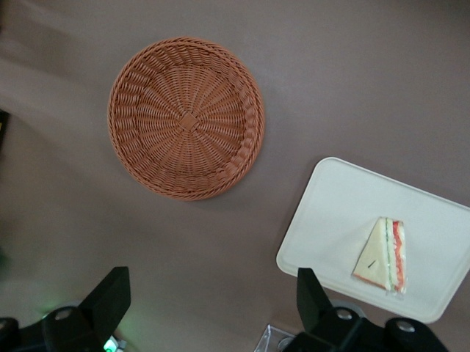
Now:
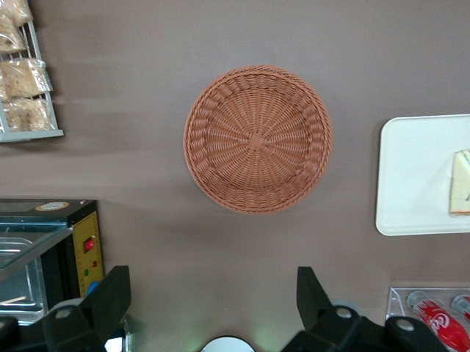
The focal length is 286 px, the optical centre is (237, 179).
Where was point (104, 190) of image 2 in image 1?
[21, 106]
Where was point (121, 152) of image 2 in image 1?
[53, 75]
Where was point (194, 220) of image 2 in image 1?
[100, 175]
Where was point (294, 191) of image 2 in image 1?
[205, 186]
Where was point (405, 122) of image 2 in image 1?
[343, 167]
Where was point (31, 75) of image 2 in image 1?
out of view
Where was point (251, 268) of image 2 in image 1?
[139, 247]
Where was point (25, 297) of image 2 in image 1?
out of view
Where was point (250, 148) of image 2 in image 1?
[179, 126]
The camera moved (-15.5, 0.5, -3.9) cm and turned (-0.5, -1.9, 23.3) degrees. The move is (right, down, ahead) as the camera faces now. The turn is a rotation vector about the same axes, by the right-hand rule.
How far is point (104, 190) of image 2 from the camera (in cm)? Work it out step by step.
Same point in image 1: (21, 106)
Lens distortion: small
Corrected for the turn = (21, 106) rotated by (0.5, 1.9, -23.3) degrees = (24, 193)
Shift in x = 24 - 104 = -80 px
Pixels from centre = 24 - 237 = -213 px
Depth = (focal length * move right - pixels from centre * move ahead) / shift = (286 * (-15.5) - (-213) * (-3.9)) / (-80) = (-4433 - 830.7) / (-80) = -5263.7 / (-80) = 65.8 cm
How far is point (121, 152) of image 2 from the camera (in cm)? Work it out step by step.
Same point in image 1: (53, 75)
Lens distortion: small
Corrected for the turn = (53, 75) rotated by (0.5, 1.9, -23.3) degrees = (40, 152)
Shift in x = 40 - 121 = -81 px
Pixels from centre = 40 - 237 = -197 px
Depth = (focal length * move right - pixels from centre * move ahead) / shift = (286 * (-15.5) - (-197) * (-3.9)) / (-81) = (-4433 - 768.3) / (-81) = -5201.3 / (-81) = 64.2 cm
